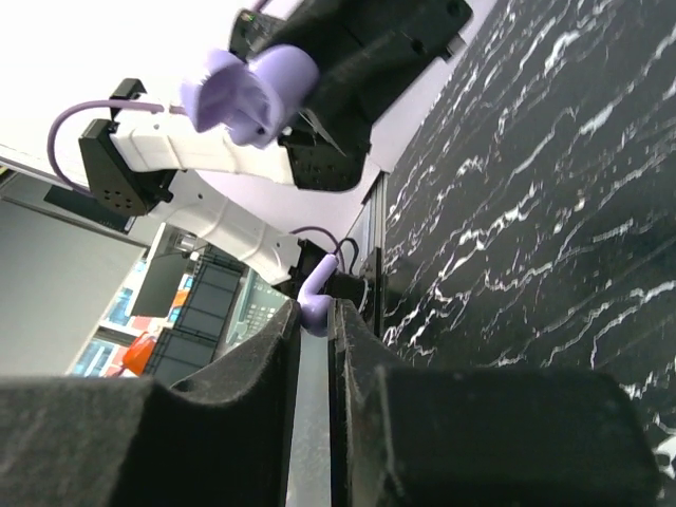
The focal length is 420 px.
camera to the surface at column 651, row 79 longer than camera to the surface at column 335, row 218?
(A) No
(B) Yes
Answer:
(A)
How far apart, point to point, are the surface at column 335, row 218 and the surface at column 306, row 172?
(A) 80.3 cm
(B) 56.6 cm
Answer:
(B)
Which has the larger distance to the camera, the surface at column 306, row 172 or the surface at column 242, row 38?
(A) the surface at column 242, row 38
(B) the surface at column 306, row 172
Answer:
(B)
